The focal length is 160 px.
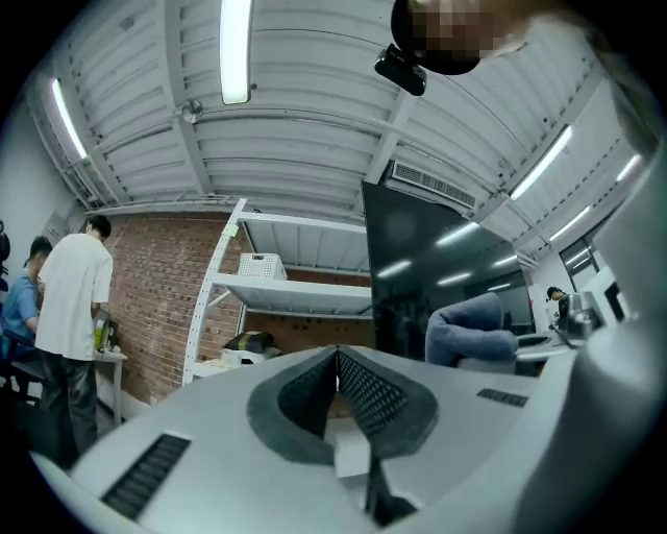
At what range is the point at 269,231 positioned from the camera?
101.8 centimetres

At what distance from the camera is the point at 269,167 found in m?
1.557

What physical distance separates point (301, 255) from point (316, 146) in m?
1.153

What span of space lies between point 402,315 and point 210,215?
2.237 metres

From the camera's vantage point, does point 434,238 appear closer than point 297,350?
Yes

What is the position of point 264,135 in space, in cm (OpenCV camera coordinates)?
(-71.0, -134.6, 122.7)

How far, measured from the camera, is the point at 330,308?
1.157 meters

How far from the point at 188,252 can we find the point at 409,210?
1996 mm

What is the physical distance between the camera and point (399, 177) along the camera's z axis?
4.472ft

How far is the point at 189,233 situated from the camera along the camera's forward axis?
55.75 inches

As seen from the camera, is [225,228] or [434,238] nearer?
[434,238]

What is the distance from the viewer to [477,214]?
75.96 inches

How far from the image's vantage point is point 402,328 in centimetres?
34.4

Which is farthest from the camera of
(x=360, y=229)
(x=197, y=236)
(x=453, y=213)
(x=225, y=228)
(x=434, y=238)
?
(x=197, y=236)

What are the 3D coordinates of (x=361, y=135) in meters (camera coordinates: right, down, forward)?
(0.260, -1.313, 1.266)

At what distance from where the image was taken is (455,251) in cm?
50.3

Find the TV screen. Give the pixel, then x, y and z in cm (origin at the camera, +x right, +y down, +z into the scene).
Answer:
(427, 272), at (27.5, 1.3, 42.6)

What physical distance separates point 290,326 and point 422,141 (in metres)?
1.996
